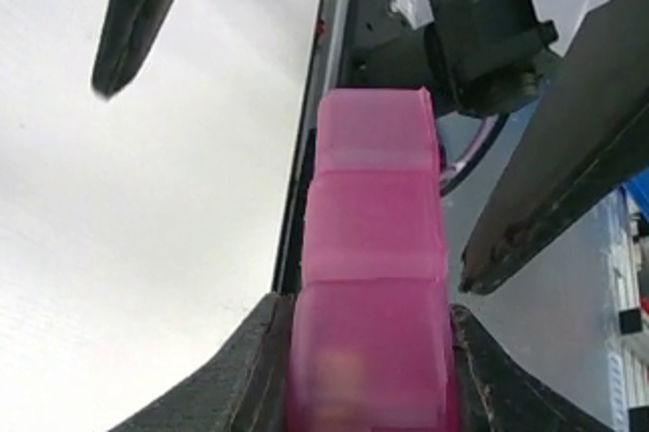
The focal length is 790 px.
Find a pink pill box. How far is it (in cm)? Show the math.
Position in the image: (370, 364)
Edges: (294, 322), (449, 322)
Apparent size = 449 − 294 = 155 px
True size ≈ 2.3 cm
Depth = focal length × true size ÷ apparent size = 790 × 2.3 ÷ 155 = 11.7 cm
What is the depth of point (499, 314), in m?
0.639
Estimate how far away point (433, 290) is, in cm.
12.0
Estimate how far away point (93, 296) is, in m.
0.331
